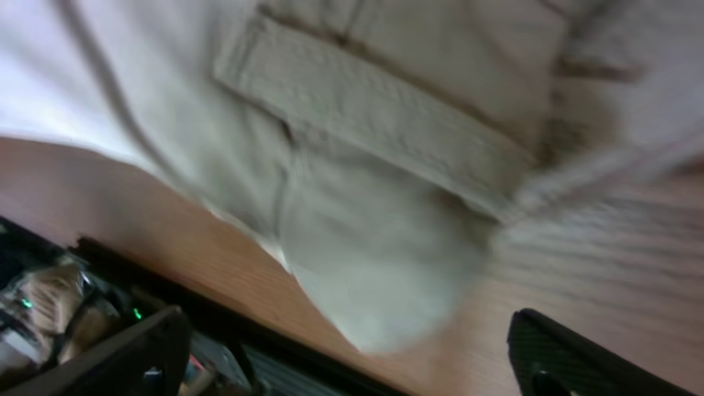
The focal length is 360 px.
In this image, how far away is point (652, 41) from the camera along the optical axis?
0.077 meters

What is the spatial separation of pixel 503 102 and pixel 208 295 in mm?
282

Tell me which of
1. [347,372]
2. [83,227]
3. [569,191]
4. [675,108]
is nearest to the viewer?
[675,108]

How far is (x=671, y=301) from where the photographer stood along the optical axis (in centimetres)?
11.0

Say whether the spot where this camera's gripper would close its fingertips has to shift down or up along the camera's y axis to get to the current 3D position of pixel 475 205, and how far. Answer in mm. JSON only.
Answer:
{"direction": "up", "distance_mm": 32}

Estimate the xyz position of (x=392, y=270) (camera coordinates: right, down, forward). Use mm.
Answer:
(16, 28, 134)

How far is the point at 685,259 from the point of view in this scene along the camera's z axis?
10.0cm

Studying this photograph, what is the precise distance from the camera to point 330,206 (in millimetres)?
134

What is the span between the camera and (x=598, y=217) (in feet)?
0.345

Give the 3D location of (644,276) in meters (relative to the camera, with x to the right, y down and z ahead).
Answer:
(0.091, 0.025, 0.109)

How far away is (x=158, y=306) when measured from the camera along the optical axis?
0.990ft

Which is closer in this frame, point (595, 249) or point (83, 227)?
point (595, 249)

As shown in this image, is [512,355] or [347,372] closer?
[512,355]

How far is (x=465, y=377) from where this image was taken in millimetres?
188

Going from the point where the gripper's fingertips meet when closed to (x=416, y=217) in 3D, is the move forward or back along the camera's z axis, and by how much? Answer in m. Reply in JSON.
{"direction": "forward", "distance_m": 0.027}

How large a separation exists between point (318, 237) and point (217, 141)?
0.196 ft

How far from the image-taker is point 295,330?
0.257 meters

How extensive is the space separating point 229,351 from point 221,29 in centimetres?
24.3

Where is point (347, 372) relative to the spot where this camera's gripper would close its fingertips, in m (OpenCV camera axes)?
(-0.001, 0.088, 0.154)

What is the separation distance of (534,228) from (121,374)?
4.67 inches

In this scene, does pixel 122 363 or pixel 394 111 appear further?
pixel 394 111

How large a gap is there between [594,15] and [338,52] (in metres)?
0.068

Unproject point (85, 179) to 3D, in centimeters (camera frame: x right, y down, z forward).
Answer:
(-21.1, -1.3, 28.4)

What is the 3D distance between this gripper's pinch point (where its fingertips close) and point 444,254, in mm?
49

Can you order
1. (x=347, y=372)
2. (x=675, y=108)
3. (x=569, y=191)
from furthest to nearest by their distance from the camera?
(x=347, y=372), (x=569, y=191), (x=675, y=108)

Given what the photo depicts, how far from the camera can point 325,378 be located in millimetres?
248

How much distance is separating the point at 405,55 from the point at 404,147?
0.028 m
